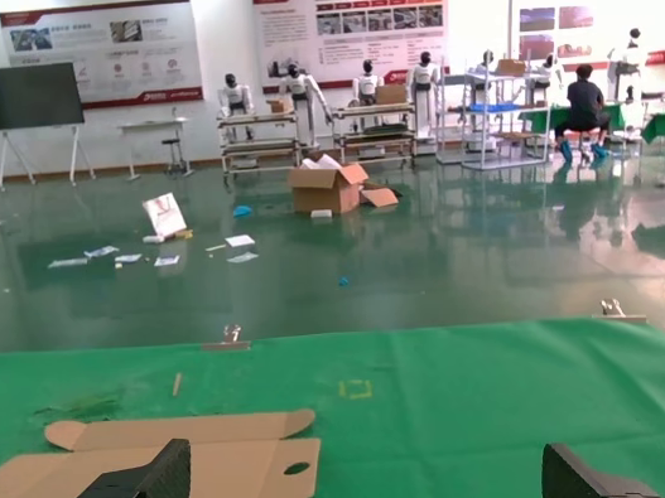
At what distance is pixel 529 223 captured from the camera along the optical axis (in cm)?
414.4

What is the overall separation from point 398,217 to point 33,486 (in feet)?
13.694

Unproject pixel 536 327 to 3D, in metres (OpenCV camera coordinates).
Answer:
(0.304, 0.117, 0.732)

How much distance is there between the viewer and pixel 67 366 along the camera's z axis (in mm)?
725

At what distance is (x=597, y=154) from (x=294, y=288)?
5202mm

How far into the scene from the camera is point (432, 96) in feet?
22.678

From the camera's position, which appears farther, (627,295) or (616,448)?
(627,295)

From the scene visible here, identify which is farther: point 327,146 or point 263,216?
point 327,146

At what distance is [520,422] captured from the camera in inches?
21.02

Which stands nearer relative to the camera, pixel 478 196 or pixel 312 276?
pixel 312 276

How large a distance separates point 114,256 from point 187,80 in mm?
3705

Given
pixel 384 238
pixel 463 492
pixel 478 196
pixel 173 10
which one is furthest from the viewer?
pixel 173 10

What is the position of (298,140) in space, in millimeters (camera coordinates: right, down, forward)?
(-440, -1405, 6400)

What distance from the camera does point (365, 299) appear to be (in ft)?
9.519

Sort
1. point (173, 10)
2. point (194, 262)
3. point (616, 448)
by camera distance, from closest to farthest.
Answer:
point (616, 448)
point (194, 262)
point (173, 10)

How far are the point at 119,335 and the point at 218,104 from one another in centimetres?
497.1

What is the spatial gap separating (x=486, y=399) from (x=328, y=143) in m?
6.601

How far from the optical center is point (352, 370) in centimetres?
66.4

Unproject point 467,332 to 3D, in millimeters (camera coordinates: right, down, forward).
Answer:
(201, 124, 735)

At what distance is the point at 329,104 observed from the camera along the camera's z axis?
6987mm

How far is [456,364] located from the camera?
25.74 inches

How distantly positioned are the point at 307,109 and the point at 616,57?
13.507 ft

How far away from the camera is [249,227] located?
4.422m
